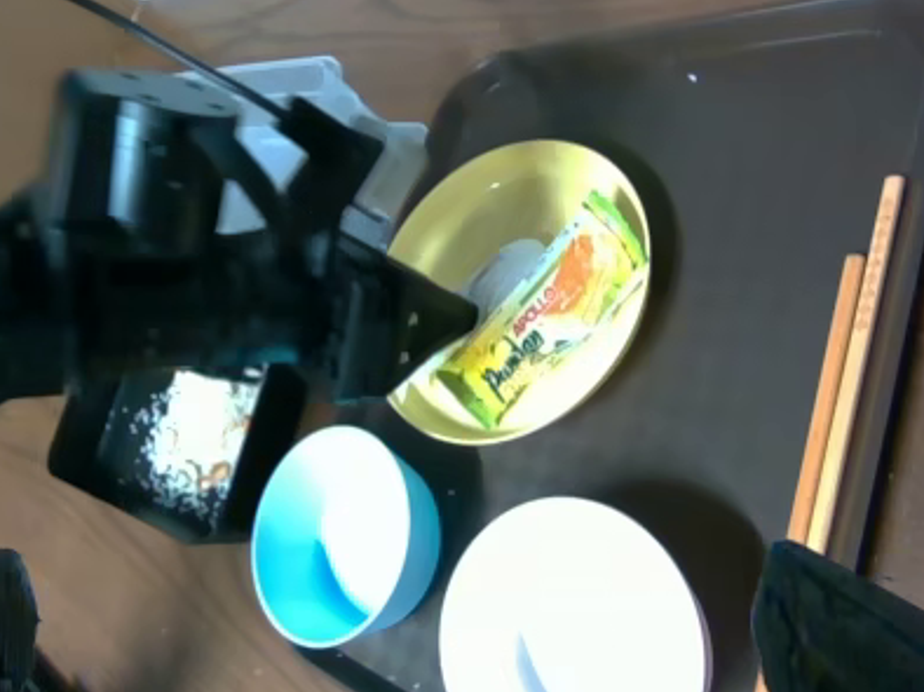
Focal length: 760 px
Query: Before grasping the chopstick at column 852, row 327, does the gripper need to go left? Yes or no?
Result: No
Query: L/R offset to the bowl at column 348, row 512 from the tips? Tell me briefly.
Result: 2.2 cm left.
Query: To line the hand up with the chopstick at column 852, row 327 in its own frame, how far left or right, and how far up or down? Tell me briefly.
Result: It's 19.8 cm right and 5.9 cm down.
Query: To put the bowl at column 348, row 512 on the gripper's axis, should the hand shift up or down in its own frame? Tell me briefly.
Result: It's down in the gripper's frame.
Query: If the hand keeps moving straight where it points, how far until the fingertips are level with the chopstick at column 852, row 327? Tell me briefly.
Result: Estimated 22.2 cm.
